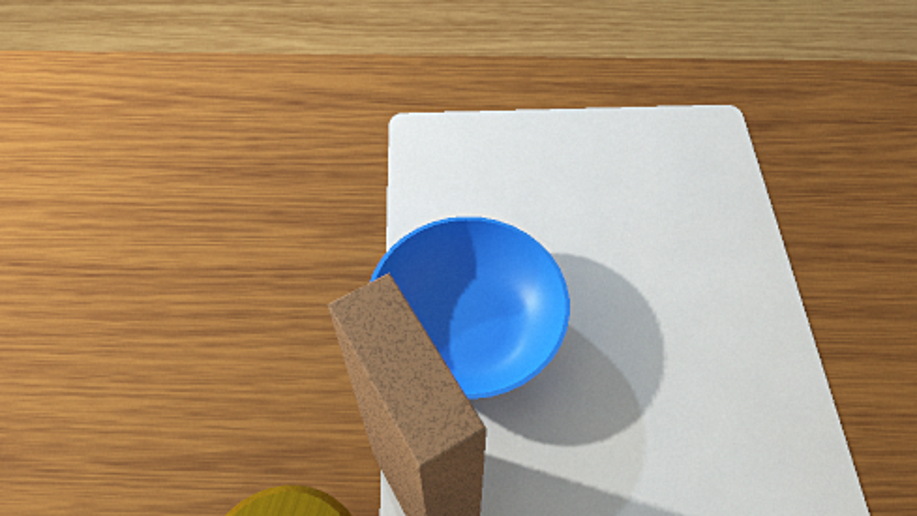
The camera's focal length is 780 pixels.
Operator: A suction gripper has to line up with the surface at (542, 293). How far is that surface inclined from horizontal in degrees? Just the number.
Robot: 48
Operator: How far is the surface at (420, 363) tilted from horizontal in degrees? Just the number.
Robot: 0
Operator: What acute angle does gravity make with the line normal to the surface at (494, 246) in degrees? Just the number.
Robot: 50
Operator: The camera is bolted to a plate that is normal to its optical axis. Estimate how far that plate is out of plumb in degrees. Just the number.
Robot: 59
